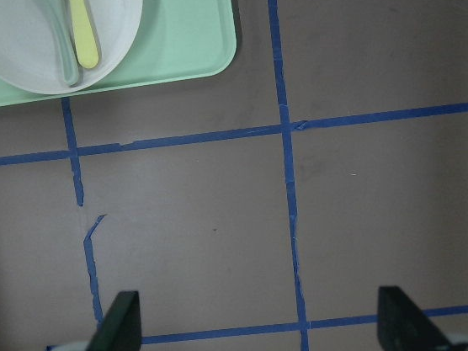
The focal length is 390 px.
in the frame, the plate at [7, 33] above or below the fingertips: above
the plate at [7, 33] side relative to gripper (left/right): left
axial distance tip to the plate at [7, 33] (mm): 286
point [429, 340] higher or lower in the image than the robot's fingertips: lower
